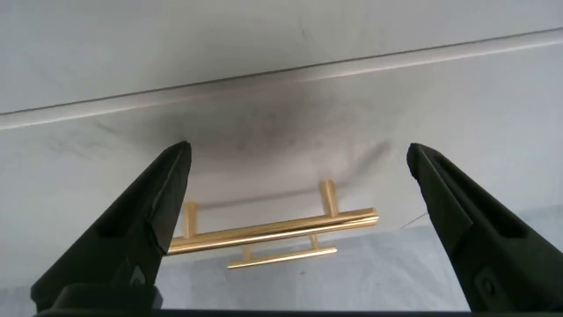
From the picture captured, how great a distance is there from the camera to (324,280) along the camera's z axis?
60.3cm

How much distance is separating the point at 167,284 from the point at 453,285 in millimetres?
592

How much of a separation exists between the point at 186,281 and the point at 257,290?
15.8 cm

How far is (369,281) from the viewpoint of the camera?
59.5cm

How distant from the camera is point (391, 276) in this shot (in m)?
0.59

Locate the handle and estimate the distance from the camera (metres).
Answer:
[273,231], 0.219 metres

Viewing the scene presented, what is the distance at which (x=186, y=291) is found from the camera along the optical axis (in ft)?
2.04

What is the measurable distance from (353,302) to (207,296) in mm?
305

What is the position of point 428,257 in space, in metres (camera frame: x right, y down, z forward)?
(0.314, 0.206, 0.602)

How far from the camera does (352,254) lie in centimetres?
61.7

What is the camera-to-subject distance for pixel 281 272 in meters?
0.62

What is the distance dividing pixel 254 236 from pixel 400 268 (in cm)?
49.7

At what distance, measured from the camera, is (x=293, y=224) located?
8.60 inches

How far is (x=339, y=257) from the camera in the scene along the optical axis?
0.61 m

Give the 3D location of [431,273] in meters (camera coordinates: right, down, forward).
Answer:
(0.313, 0.235, 0.590)
